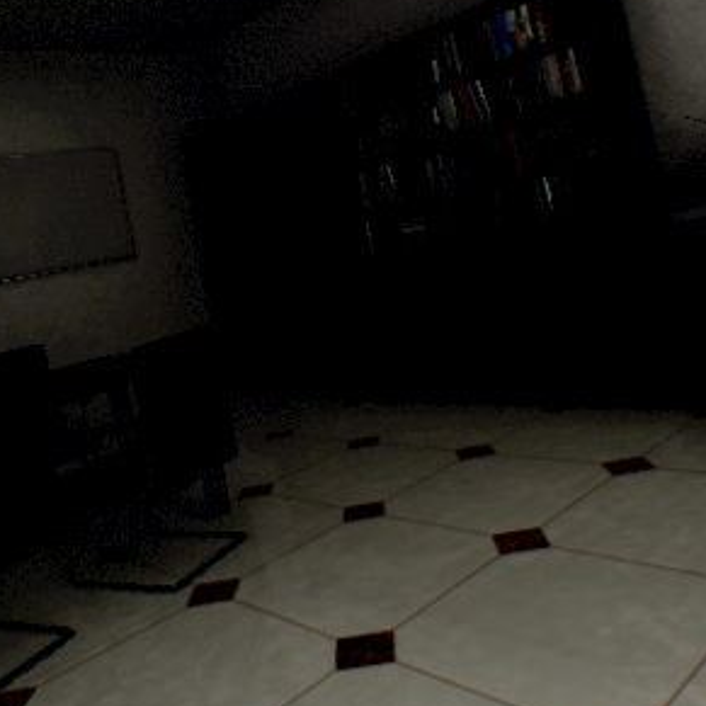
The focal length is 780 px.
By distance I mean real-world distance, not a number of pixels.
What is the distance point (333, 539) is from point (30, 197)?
3.74 meters

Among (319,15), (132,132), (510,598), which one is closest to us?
(510,598)

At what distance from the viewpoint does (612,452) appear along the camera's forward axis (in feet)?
11.6

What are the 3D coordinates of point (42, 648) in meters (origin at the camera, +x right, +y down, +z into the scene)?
(-1.03, 0.93, 2.69)

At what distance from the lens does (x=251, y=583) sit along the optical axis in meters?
2.90

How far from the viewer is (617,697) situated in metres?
1.96

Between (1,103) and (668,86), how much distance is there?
176 inches

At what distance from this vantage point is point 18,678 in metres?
2.53

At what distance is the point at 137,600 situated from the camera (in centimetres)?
293

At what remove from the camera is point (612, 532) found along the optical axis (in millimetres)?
2776

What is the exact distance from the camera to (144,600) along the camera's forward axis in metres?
2.92

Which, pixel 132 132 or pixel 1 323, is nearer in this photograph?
pixel 1 323

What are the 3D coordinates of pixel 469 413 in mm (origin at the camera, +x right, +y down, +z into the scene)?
(631, 294, 4596)

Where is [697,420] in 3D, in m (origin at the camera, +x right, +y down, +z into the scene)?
(1.50, 0.25, 3.73)

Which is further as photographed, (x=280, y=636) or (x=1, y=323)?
(x=1, y=323)

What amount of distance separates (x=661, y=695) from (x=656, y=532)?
2.78 ft

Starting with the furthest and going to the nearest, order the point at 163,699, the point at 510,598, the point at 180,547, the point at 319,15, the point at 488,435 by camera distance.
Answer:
the point at 319,15 > the point at 488,435 > the point at 180,547 > the point at 510,598 > the point at 163,699

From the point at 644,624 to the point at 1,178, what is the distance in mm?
4900

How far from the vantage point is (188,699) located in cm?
225

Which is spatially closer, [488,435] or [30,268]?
[488,435]

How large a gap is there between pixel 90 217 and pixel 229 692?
172 inches

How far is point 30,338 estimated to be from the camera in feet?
18.1

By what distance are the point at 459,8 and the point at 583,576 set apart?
3407 millimetres
